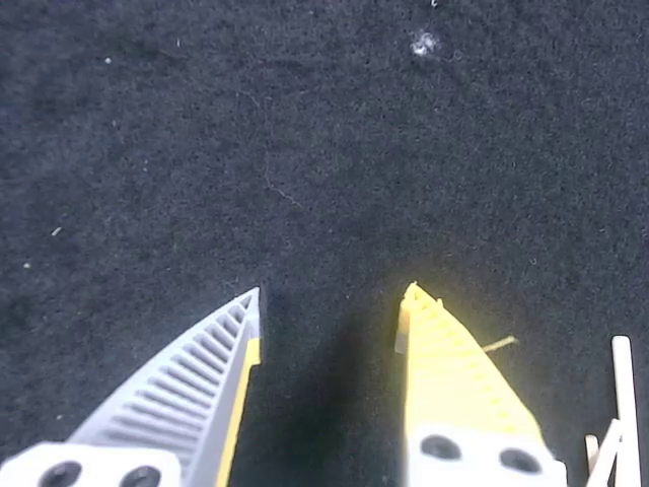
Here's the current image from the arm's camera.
**Question:** What's the depth to point x=530, y=175? A rough figure will do.
**Answer:** That's 17 cm.

**Question:** I'd like the distance from the camera to point x=58, y=438. A rough figure will do.
**Answer:** Maybe 13 cm.

**Question:** How far away does point x=353, y=181 sit from the point where this was shot? A rough figure will do.
**Answer:** I'd estimate 15 cm.

**Question:** What's the camera depth reading for point x=607, y=48? A rough figure will do.
**Answer:** 18 cm, roughly.

**Question:** What depth does the camera see point x=456, y=190 at? A rough figure will do.
**Answer:** 16 cm, roughly.

**Question:** point x=38, y=458 further from lens than point x=362, y=440
Answer yes or no.
**Answer:** No

